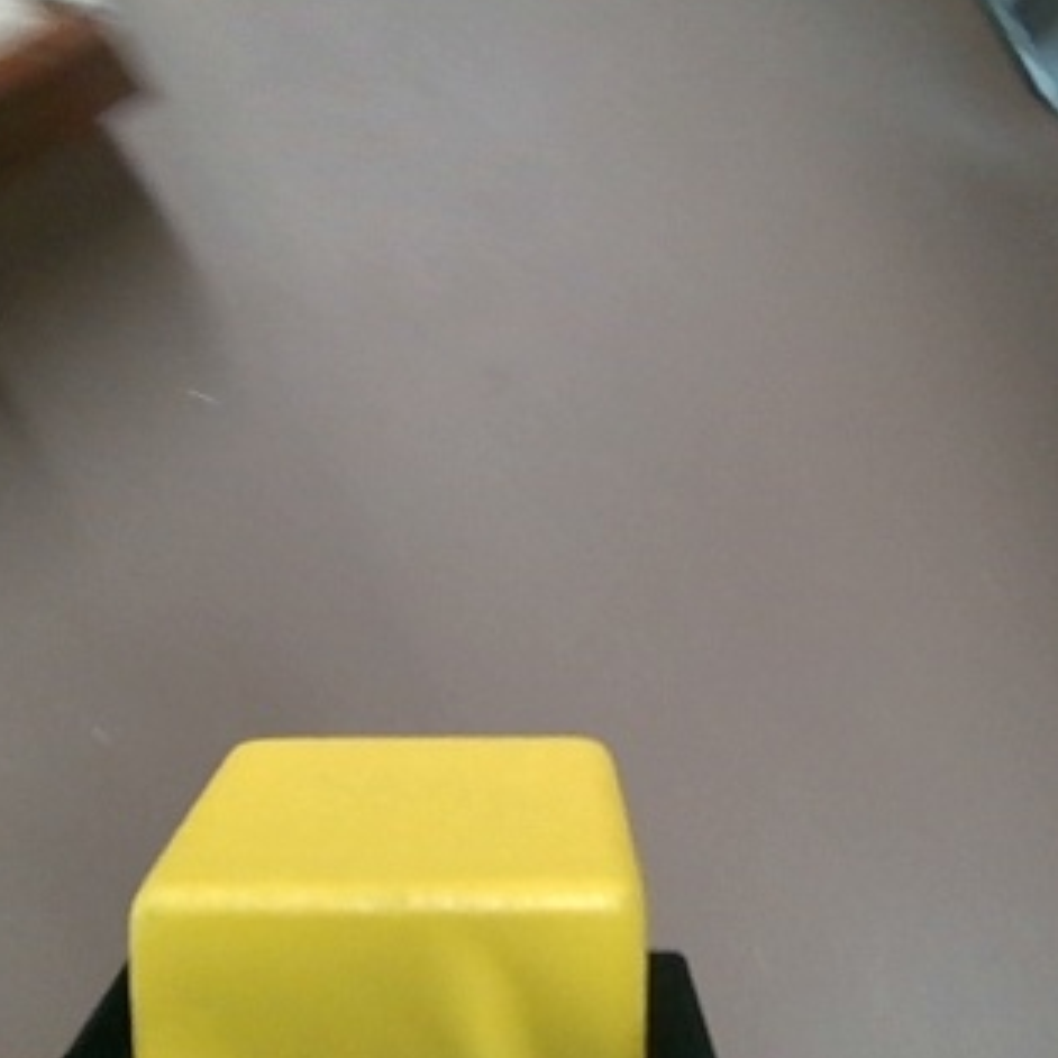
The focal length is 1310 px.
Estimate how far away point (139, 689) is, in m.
0.534
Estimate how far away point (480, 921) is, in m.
0.139
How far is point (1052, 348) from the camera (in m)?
0.555
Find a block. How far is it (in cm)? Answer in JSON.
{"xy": [385, 931], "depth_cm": 13.9}
